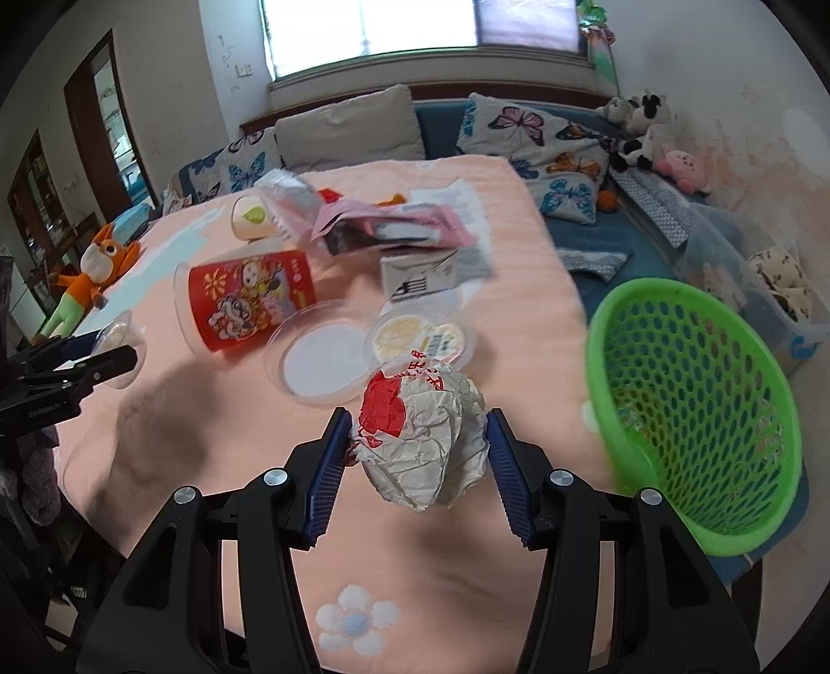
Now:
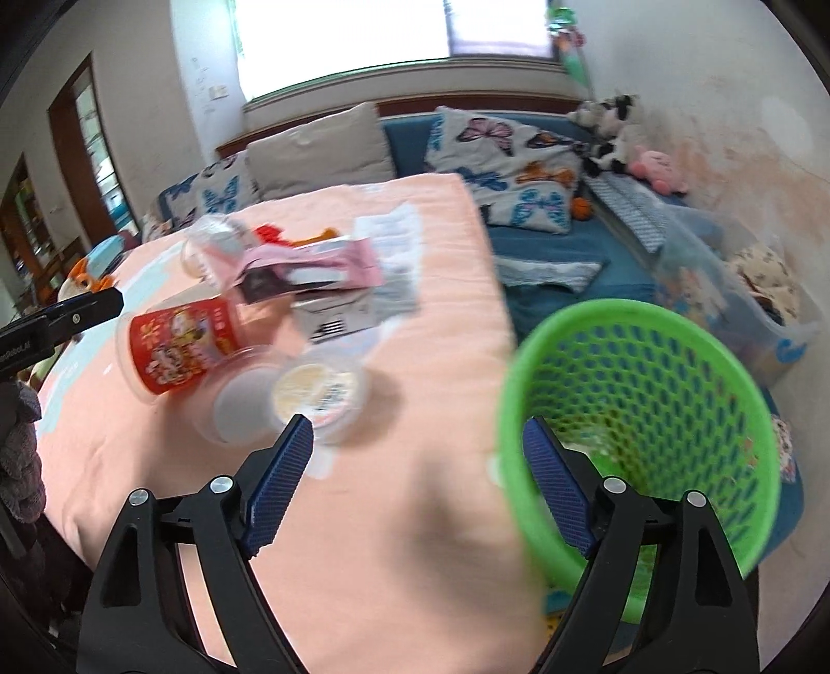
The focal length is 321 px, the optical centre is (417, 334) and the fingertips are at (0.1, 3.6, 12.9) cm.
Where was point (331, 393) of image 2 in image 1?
[433, 343]
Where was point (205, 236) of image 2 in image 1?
[277, 189]
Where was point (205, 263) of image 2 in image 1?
[276, 215]
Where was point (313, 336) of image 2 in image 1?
[395, 293]
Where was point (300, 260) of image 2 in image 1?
[393, 214]
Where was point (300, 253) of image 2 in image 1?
[386, 210]
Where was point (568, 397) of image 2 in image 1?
[615, 369]
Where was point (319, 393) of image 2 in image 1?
[423, 342]
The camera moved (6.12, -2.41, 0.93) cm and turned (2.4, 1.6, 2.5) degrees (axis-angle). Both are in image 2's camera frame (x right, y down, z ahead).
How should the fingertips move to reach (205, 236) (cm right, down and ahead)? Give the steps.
In image 1: (277, 189)
Lens distortion: too large to triangulate
Depth by eye ~ 24.3 cm
Right of the camera ~ -20.1 cm
Down from the camera ~ -9.2 cm
From the fingertips = (right, down, depth) - fingertips = (-20.1, -9.2, 24.3) - (0.1, 3.6, 12.9) = (-20.2, -12.8, 11.4) cm
Between the fingers? no
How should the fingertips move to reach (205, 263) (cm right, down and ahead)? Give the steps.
In image 1: (276, 215)
Lens distortion: too large to triangulate
Depth by eye ~ 24.1 cm
Right of the camera ~ -19.5 cm
Down from the camera ~ -6.5 cm
From the fingertips = (right, down, depth) - fingertips = (-19.5, -6.5, 24.1) - (0.1, 3.6, 12.9) = (-19.6, -10.1, 11.2) cm
Between the fingers? no
